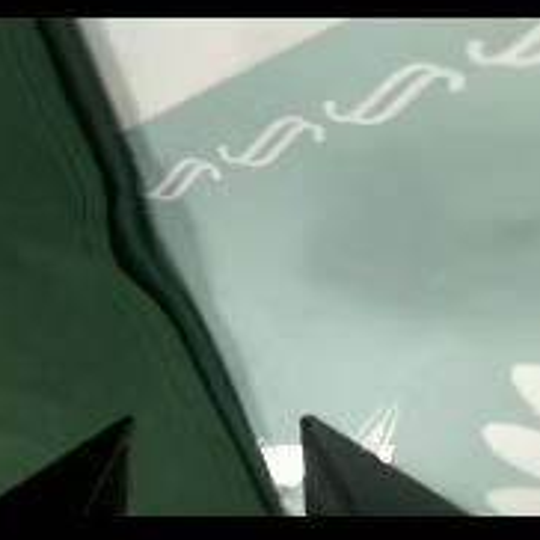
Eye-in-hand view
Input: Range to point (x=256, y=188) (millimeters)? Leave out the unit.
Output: 198
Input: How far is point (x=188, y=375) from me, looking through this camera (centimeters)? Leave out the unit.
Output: 24.7
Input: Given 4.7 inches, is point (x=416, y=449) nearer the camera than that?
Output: no
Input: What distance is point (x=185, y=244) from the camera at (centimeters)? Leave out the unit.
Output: 22.1
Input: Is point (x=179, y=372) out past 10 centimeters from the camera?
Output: yes
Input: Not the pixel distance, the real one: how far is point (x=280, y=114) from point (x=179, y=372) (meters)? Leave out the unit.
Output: 0.108
